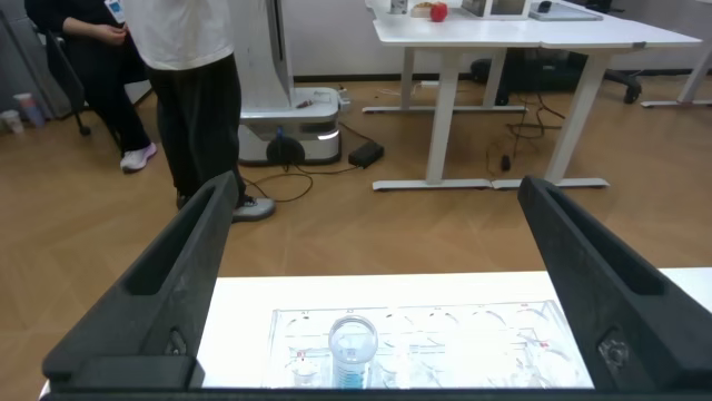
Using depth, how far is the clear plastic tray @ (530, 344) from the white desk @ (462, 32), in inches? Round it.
About 53in.
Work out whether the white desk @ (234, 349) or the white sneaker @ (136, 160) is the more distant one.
The white sneaker.
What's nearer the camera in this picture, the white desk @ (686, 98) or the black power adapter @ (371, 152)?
That's the black power adapter.
